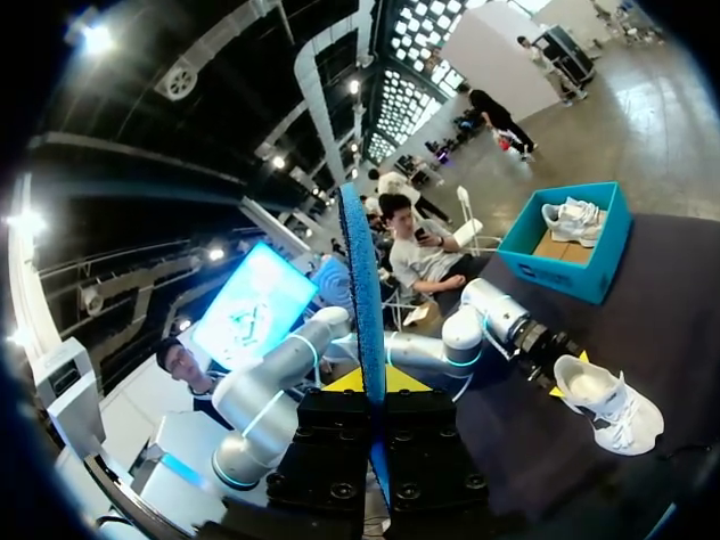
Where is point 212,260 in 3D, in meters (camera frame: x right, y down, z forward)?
(-4.610, -0.333, 6.469)

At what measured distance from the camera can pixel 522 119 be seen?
394.9 cm

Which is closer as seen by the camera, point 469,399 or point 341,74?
point 469,399

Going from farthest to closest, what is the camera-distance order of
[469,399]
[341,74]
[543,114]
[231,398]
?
[341,74] > [543,114] > [469,399] > [231,398]

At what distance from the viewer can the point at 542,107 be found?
318.0cm

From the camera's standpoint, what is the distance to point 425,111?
6.218 meters

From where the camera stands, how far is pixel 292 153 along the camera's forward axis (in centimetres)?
677.5

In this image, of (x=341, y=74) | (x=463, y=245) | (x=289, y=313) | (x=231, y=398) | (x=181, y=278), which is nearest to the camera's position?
(x=231, y=398)

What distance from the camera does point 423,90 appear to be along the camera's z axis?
5.800 metres

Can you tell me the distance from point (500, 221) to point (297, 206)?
6.750 metres

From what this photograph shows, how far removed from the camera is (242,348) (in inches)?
66.25

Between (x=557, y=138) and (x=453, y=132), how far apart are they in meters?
4.659

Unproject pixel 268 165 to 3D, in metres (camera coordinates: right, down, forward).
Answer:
(-2.853, -3.192, 6.506)

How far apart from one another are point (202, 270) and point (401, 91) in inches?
331.30

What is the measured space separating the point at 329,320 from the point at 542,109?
20.083 feet

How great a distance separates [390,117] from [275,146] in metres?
3.844

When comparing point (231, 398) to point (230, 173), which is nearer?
point (231, 398)

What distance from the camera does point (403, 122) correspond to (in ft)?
22.194

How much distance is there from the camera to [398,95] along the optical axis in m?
6.243

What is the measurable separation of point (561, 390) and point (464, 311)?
0.304m

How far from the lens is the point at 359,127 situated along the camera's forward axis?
7339 millimetres

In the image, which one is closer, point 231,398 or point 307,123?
point 231,398

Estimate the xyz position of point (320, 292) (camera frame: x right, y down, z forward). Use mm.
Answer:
(-560, 313, 3376)
